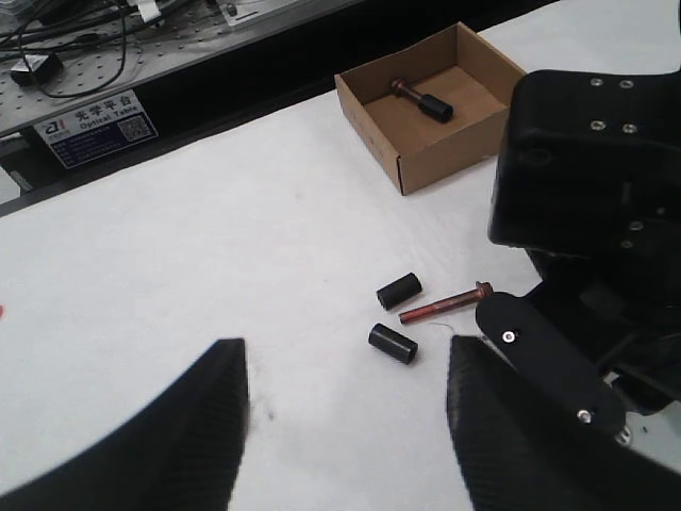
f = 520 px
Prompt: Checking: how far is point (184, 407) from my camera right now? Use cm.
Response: roughly 8.6 cm

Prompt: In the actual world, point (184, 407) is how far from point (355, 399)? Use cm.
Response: roughly 30.3 cm

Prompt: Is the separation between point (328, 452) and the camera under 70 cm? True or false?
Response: true

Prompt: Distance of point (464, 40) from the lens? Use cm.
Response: roughly 55.2 cm

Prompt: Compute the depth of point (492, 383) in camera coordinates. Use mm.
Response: roughly 92 mm

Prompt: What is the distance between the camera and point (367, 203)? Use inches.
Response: roughly 19.2 in

